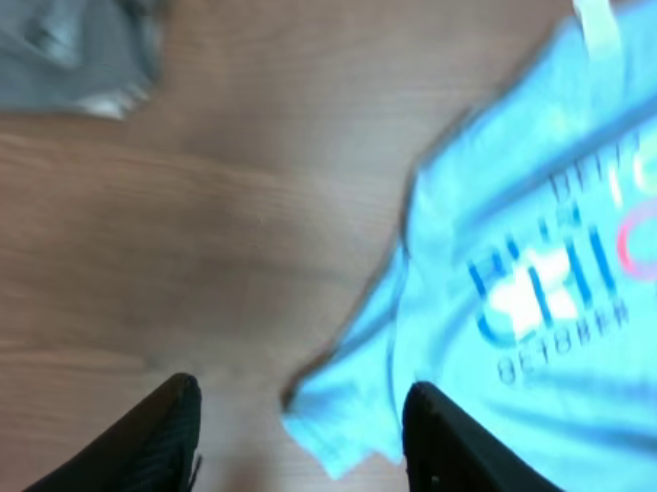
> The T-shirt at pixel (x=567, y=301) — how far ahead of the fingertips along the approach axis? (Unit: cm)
24.8
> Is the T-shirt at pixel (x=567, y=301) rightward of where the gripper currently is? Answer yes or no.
Yes
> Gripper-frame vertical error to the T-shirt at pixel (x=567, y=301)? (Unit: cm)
down 14.6
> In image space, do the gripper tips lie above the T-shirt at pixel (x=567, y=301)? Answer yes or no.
No
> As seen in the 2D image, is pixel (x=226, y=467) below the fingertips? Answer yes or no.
Yes
